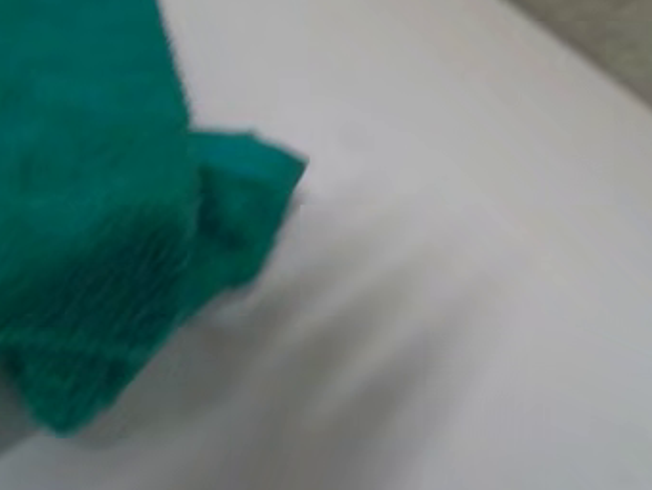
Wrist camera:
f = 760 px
* **the surface at [482, 270] depth from viewpoint:** 36.7 centimeters
* **viewer distance to the surface at [626, 466]:** 32.0 centimeters
* **distance camera to the surface at [454, 100]:** 48.5 centimeters
* **distant one of the surface at [209, 368], the surface at [16, 422]:** the surface at [209, 368]
